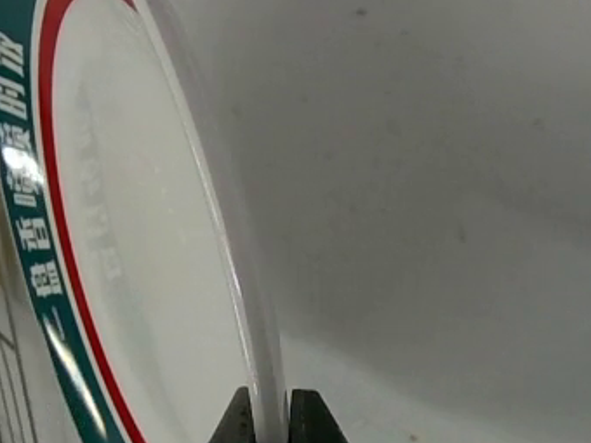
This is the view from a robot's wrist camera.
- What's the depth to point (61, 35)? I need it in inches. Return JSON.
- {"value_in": 7.9}
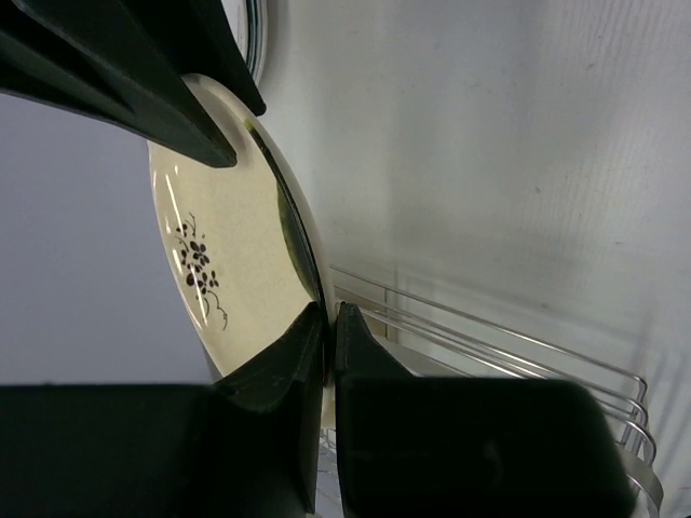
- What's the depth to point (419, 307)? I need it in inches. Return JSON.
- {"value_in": 14.9}
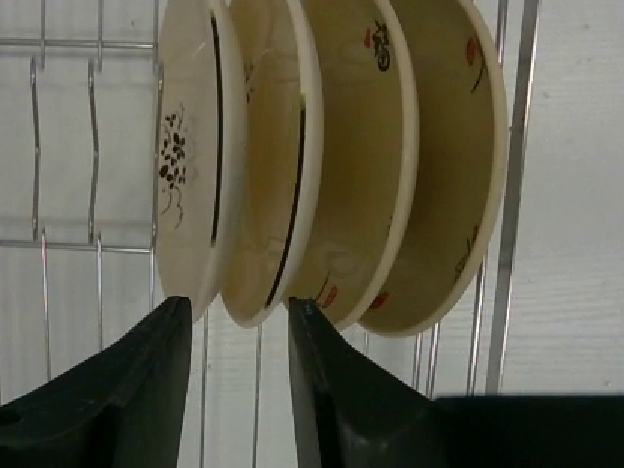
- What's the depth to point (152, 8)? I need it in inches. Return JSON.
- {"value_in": 12.6}
